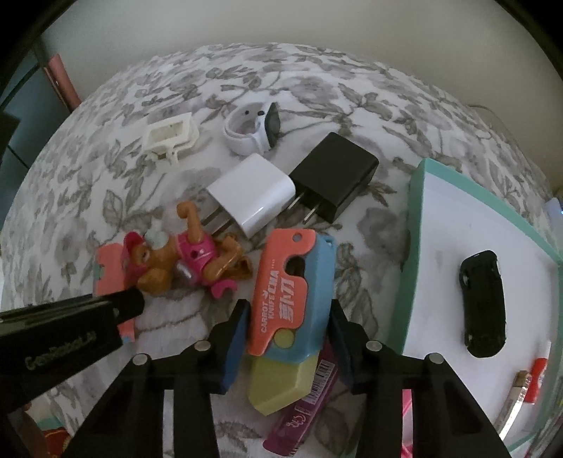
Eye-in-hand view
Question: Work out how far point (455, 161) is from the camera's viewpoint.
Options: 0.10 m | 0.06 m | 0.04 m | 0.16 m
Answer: 0.16 m

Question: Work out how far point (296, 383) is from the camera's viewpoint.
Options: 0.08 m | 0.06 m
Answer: 0.08 m

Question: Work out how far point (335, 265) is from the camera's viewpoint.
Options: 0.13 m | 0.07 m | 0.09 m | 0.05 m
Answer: 0.13 m

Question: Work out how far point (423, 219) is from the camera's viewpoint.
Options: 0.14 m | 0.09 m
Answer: 0.14 m

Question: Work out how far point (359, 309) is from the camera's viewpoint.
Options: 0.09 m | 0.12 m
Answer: 0.12 m

